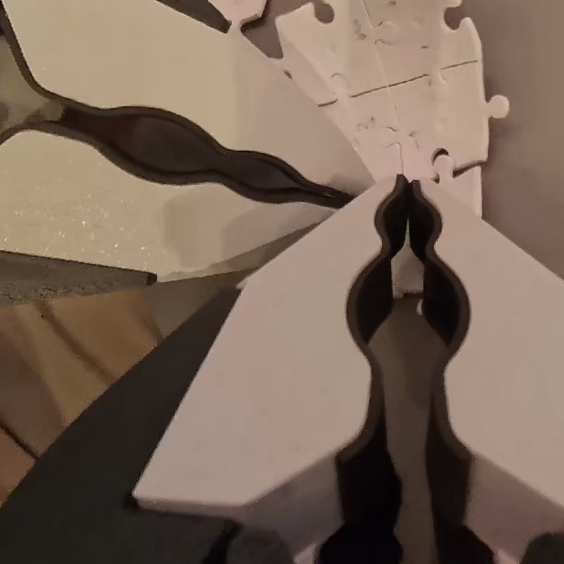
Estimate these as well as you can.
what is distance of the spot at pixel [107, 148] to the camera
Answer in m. approx. 0.133 m
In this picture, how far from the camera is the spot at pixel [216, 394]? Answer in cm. approx. 8.1 cm
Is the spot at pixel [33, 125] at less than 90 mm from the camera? no
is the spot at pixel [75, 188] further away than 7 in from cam no
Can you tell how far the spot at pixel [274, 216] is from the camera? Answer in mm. approx. 140 mm
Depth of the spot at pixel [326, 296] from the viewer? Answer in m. approx. 0.095 m
